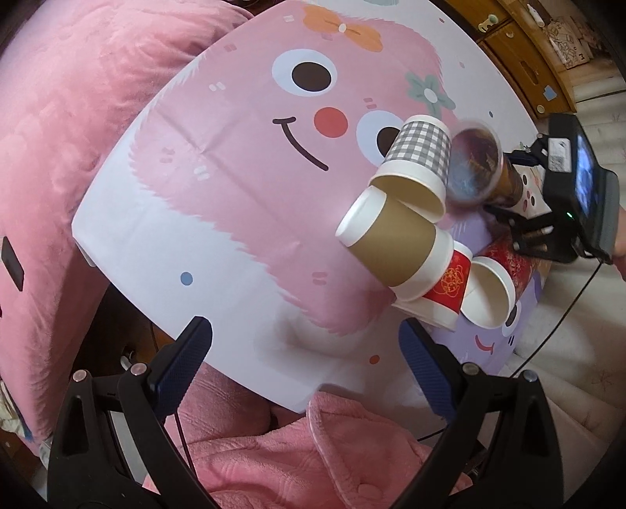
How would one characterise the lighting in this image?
Fairly soft and even indoor lighting.
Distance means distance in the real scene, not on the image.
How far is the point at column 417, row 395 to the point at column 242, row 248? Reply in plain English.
332 mm or so.
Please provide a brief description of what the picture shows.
A wrist-level view shows several disposable cups lying on a table with a cartoon-patterned cover, with gripper jaws in the foreground and another gripper device on the right.
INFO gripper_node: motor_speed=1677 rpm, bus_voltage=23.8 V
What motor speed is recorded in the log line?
1677 rpm
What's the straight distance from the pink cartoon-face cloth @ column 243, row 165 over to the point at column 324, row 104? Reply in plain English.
112 mm
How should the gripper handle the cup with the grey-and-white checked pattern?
It should be grasped gently around its sides so that its thin wall is not crushed.
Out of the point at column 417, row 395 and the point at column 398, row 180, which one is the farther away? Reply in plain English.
The point at column 417, row 395 is the more distant one.
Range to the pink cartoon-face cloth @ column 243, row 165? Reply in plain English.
About 221 mm from the camera.
